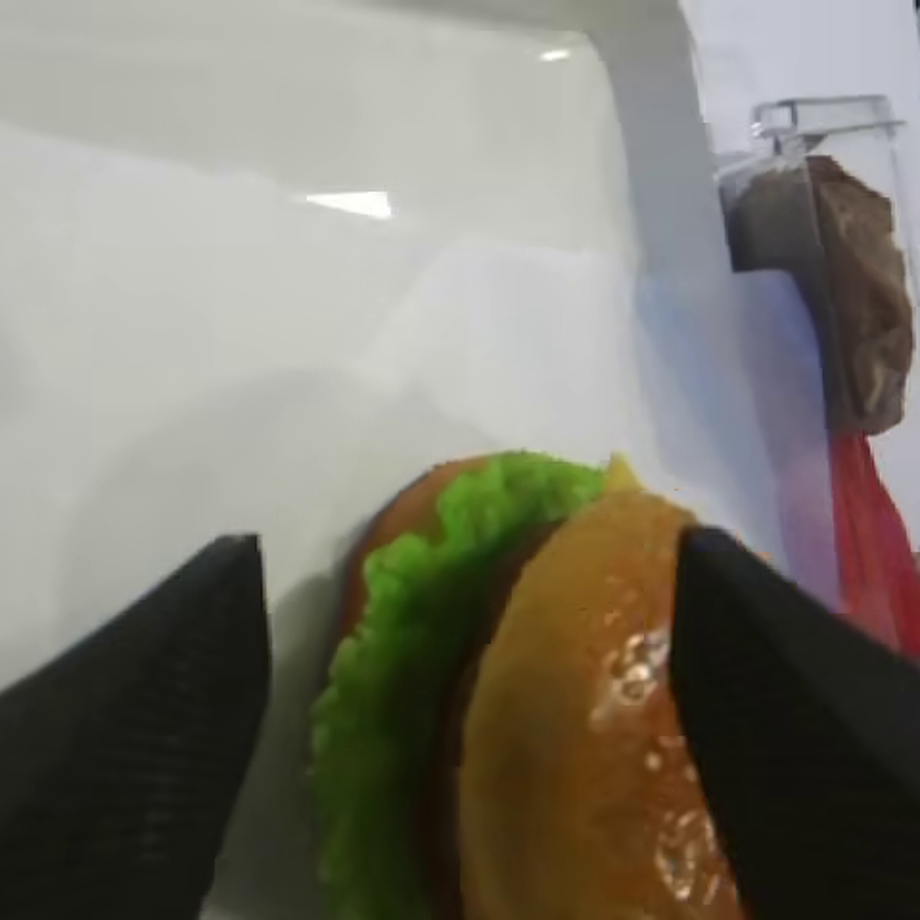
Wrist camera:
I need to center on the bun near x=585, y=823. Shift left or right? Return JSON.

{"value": "right"}

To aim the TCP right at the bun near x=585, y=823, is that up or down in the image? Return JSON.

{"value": "down"}

